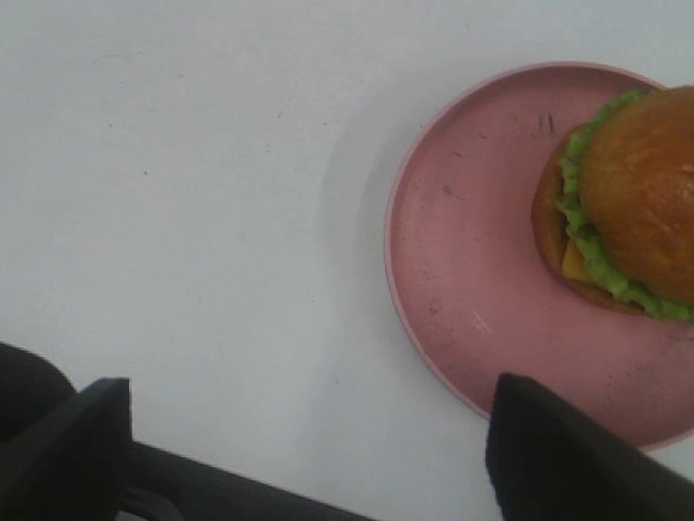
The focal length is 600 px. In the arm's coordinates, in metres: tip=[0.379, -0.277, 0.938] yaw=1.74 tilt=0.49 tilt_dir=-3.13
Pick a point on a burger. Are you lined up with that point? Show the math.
Burger: pixel (628, 204)
Going straight down, the gripper lands at: (270, 369)
Offset right in the image ≈ 0.145 m
Offset up in the image ≈ 0.073 m
Image right, in the arm's axes = (cos(yaw), sin(yaw)) = (cos(1.74), sin(1.74)) = (-0.168, 0.986)
Image up, in the arm's axes = (-sin(yaw), cos(yaw)) = (-0.986, -0.168)
Move = offset right × image right + offset up × image up = 0.145 × (-0.168, 0.986) + 0.073 × (-0.986, -0.168) = (-0.096, 0.131) m
Goal = tip + move = (0.379, -0.277) + (-0.096, 0.131) = (0.283, -0.146) m
Distance to move = √((-0.096)² + 0.131²) = 0.162 m
Lined up (within 0.02 m)? 0.162 ≥ 0.02, so no
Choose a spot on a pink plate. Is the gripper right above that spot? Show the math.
Pink plate: pixel (467, 265)
Going straight down, the gripper lands at: (270, 369)
Offset right in the image ≈ 0.106 m
Offset up in the image ≈ 0.056 m
Image right, in the arm's axes = (cos(yaw), sin(yaw)) = (cos(1.74), sin(1.74)) = (-0.168, 0.986)
Image up, in the arm's axes = (-sin(yaw), cos(yaw)) = (-0.986, -0.168)
Move = offset right × image right + offset up × image up = 0.106 × (-0.168, 0.986) + 0.056 × (-0.986, -0.168) = (-0.073, 0.095) m
Goal = tip + move = (0.379, -0.277) + (-0.073, 0.095) = (0.306, -0.182) m
Distance to move = √((-0.073)² + 0.095²) = 0.120 m
Lined up (within 0.02 m)? 0.120 ≥ 0.02, so no
